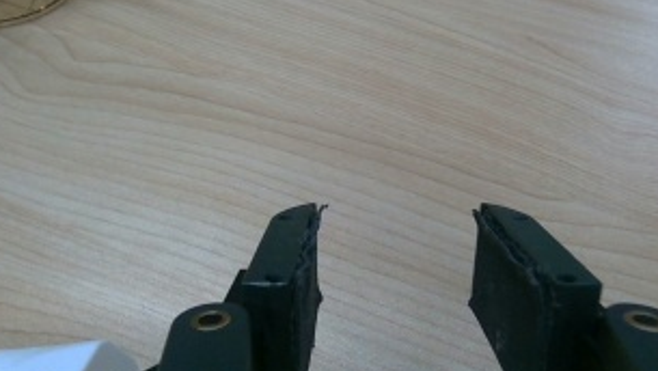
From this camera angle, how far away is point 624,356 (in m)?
0.06

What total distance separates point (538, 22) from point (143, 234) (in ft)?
0.71

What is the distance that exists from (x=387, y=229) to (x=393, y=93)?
0.07 meters

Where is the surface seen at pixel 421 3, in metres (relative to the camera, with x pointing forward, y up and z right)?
(0.252, 0.097, 0.050)

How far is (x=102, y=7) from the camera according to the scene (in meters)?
0.25

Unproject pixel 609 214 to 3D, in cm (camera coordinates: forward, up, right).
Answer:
(17.1, -1.1, 10.6)

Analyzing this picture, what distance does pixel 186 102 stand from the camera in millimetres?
207

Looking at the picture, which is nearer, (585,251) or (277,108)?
(585,251)

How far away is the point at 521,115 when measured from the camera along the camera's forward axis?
20.2 cm

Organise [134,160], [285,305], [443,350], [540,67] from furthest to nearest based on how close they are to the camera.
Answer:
[540,67], [134,160], [443,350], [285,305]

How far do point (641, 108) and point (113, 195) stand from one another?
226 mm

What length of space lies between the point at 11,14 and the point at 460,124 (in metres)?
0.22

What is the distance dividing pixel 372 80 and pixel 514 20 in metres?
0.09

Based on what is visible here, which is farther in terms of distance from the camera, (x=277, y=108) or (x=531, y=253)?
(x=277, y=108)

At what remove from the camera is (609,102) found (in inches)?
8.15

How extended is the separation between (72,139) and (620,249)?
214 millimetres

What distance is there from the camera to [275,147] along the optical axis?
0.19 m

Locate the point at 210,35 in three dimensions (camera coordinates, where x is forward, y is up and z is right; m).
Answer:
(0.235, 0.072, -0.057)

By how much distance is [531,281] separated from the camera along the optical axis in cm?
7.2

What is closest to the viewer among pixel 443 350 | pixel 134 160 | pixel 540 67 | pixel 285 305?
pixel 285 305

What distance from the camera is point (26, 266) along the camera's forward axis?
0.16 metres

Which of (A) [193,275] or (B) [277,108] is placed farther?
(B) [277,108]

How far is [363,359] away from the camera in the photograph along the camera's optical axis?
0.460 feet
